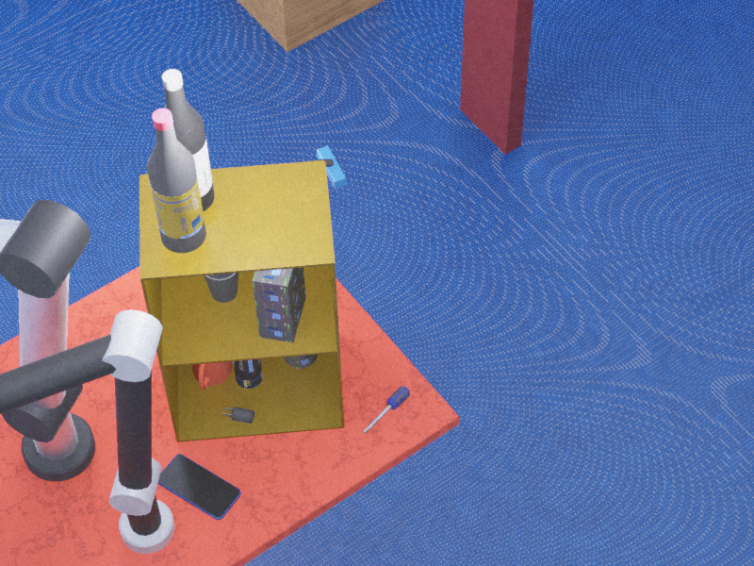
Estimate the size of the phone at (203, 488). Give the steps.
True span ≈ 15.1 cm
Edge pixels: (166, 466), (231, 506)
Span in the image = √((231 - 166)² + (506 - 466)²) = 76 px
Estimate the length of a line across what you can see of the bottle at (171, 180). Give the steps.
True span ≈ 7.3 cm
Edge pixels: (150, 184), (196, 176)
Span in the image = √((196 - 150)² + (184 - 176)²) = 47 px
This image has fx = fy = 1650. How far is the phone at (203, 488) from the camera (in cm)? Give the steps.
Depth = focal length × true span / span in the image = 1650 × 15.1 / 76 = 327.8 cm
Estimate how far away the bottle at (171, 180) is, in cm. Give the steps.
Depth = focal length × true span / span in the image = 1650 × 7.3 / 47 = 256.3 cm
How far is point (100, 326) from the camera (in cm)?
329.4
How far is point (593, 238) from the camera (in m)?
4.50
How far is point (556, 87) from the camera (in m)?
4.83
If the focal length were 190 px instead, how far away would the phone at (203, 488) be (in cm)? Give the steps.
Depth = focal length × true span / span in the image = 190 × 15.1 / 76 = 37.8 cm
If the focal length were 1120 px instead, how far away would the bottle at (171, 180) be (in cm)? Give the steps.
Depth = focal length × true span / span in the image = 1120 × 7.3 / 47 = 174.0 cm
